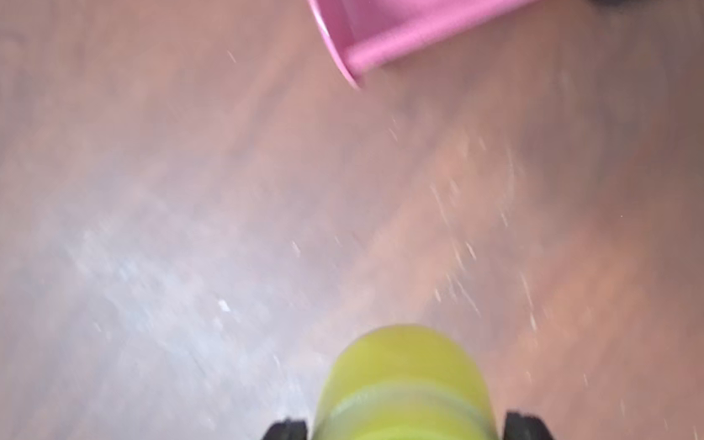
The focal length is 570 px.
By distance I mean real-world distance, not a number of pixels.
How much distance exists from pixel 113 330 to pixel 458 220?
0.14 metres

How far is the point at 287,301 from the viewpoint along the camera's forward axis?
23.0 cm

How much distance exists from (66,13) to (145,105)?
4.4 cm

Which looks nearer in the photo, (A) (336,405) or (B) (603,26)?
(A) (336,405)

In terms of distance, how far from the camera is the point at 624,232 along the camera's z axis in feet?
0.69

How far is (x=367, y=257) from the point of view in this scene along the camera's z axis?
0.735ft

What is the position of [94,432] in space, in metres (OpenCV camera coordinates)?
(-0.099, 0.075, 0.248)

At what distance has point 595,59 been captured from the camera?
0.20m

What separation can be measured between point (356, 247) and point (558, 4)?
11.6 centimetres

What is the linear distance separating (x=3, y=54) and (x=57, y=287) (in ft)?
0.28

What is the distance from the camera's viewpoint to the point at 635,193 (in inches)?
8.14

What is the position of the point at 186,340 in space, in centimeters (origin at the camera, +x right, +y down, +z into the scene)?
(-6.3, 4.2, 23.8)

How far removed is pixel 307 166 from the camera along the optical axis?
0.727 ft

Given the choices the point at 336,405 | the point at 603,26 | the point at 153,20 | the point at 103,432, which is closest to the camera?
the point at 336,405

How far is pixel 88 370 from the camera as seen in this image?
0.800 ft

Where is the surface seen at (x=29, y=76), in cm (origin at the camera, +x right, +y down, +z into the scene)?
(-12.3, -5.3, 22.9)

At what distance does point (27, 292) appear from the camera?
24.2 centimetres

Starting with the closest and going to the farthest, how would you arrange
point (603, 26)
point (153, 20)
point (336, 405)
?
point (336, 405) → point (603, 26) → point (153, 20)

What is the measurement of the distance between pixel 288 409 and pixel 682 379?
0.502ft

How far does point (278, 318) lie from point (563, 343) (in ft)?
0.36

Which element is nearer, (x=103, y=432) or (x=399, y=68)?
(x=399, y=68)

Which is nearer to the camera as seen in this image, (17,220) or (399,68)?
(399,68)

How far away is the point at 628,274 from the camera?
0.21m
